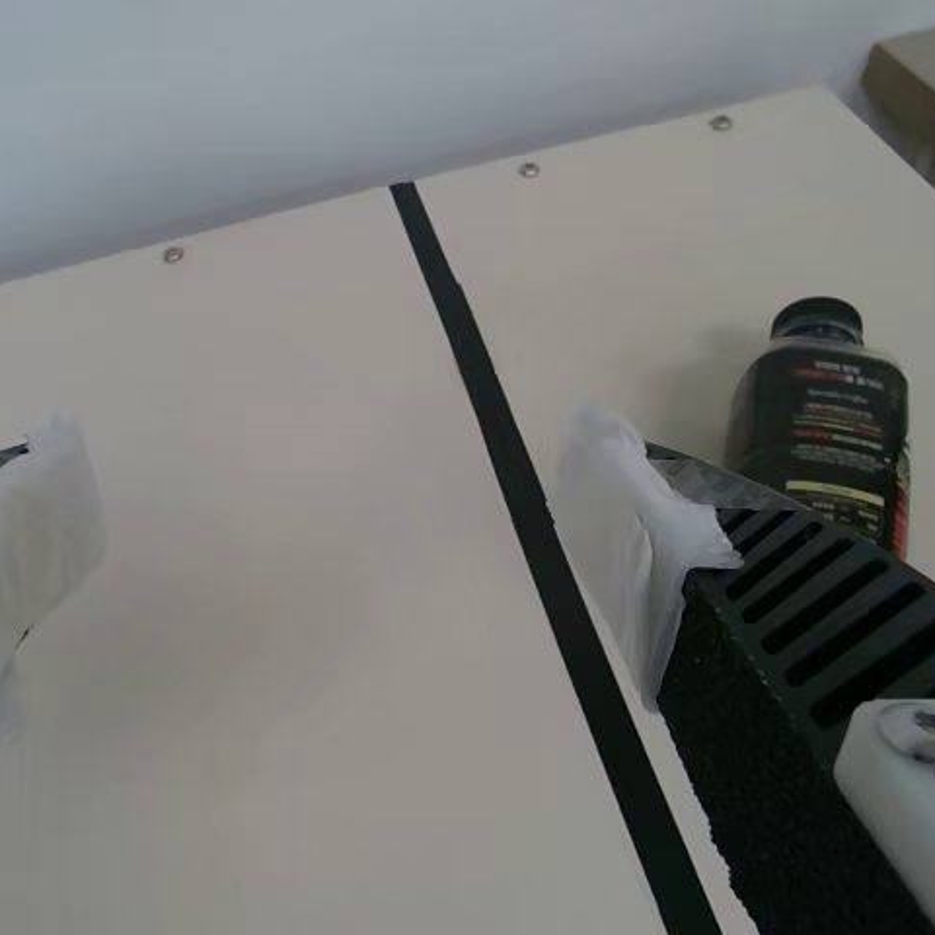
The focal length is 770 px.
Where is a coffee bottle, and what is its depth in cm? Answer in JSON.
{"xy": [822, 427], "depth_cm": 29.8}
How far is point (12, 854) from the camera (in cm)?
32.4
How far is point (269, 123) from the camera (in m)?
0.542
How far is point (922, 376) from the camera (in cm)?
40.0
